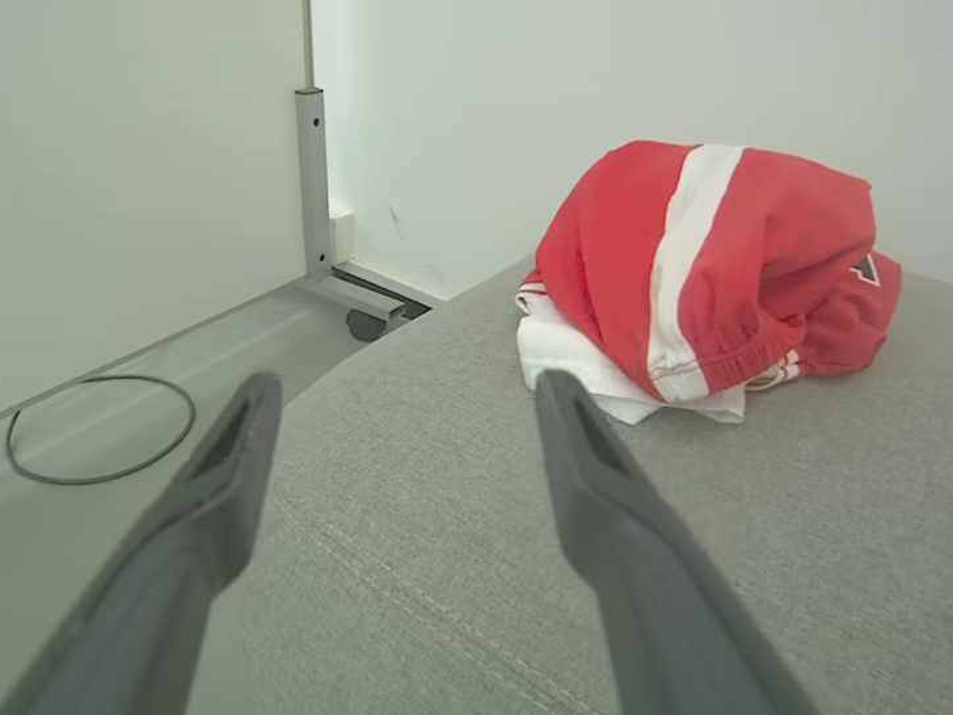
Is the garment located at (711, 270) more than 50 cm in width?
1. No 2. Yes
1. No
